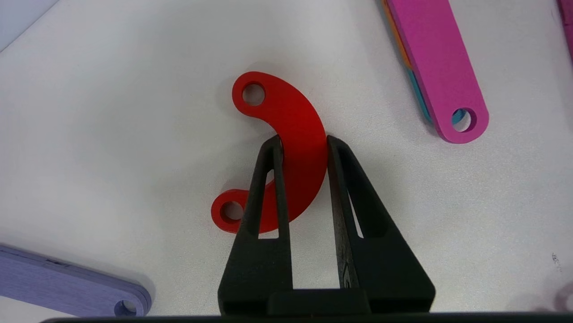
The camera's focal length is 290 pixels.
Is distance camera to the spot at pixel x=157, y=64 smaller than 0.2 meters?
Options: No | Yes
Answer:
Yes
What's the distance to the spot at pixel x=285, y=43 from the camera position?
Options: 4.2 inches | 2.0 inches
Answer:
4.2 inches
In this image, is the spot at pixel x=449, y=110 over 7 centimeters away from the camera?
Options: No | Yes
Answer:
Yes
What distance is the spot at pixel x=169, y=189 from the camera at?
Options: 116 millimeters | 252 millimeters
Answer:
116 millimeters
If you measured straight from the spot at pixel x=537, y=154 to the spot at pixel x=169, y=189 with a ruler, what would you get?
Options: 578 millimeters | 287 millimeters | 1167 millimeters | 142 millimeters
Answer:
142 millimeters
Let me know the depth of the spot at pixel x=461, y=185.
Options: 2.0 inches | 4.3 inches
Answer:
4.3 inches
